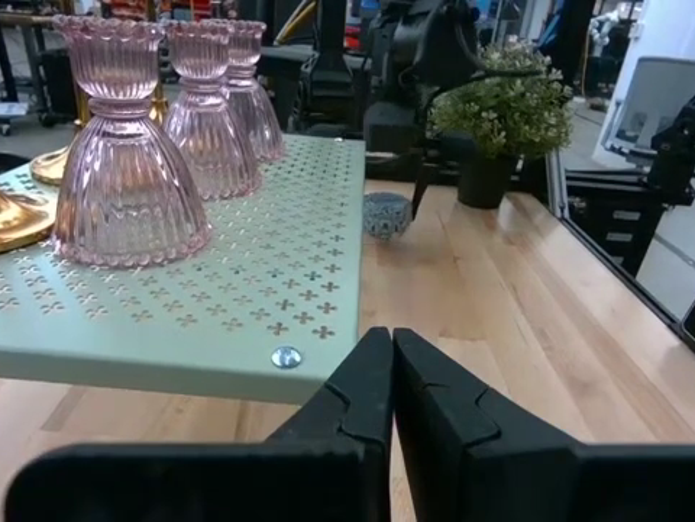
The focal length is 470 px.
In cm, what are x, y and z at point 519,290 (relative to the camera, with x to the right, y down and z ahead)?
(17.5, 3.0, 47.7)

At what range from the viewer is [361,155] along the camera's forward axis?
376 millimetres

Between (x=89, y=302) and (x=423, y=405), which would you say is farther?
(x=89, y=302)

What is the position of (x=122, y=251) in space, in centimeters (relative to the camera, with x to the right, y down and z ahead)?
(-9.4, -0.4, 19.5)

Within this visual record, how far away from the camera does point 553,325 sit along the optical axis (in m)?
0.426

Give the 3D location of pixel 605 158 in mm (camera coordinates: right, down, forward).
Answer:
(1856, -733, 3343)

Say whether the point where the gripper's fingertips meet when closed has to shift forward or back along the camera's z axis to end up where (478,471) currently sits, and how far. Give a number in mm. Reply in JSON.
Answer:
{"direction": "back", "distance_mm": 55}

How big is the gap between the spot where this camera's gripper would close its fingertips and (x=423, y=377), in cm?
3.1

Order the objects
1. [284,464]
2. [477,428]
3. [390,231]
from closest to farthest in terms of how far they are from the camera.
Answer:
1. [284,464]
2. [477,428]
3. [390,231]

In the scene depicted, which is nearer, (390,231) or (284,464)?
(284,464)

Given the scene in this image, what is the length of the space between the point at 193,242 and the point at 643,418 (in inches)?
12.94

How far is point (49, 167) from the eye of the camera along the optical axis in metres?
0.287

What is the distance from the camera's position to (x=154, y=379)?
0.147 meters

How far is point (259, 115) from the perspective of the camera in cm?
32.8

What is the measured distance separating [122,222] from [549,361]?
1.088ft

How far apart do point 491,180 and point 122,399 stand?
524mm

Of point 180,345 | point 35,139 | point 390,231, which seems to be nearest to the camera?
point 180,345

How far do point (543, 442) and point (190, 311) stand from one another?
142 mm

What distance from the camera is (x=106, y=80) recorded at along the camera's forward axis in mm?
181

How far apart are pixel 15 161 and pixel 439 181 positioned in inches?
23.56

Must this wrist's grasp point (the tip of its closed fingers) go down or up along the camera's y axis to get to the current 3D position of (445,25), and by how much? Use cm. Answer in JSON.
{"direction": "up", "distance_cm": 22.2}

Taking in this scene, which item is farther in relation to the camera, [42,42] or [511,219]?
[42,42]

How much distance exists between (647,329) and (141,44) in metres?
0.461

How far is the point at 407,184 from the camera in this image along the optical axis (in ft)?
2.412

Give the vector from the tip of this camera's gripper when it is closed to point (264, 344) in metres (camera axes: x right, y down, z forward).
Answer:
(-0.039, 0.008, 0.049)

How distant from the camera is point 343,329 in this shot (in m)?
0.168

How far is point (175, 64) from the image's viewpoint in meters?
0.260
